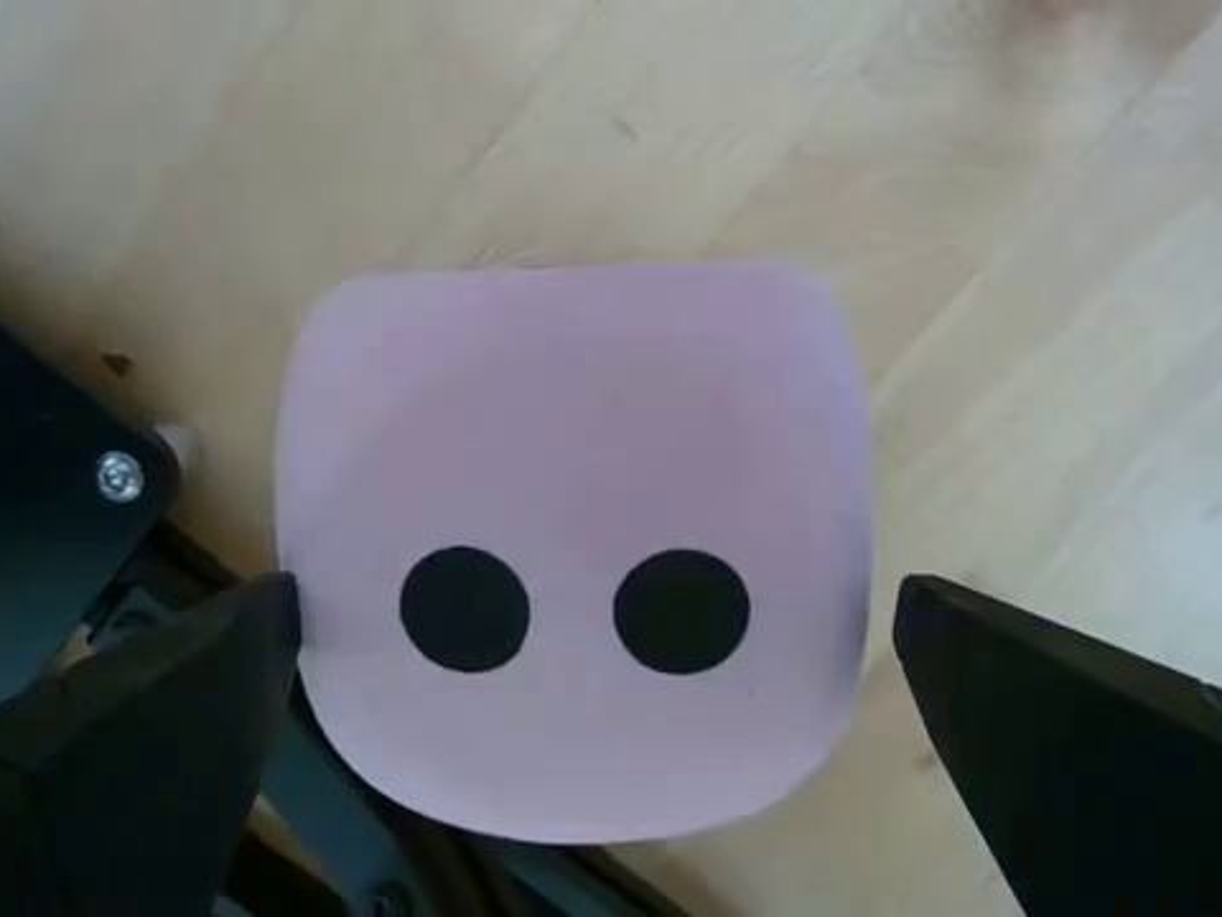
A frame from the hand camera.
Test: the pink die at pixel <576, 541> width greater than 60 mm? yes
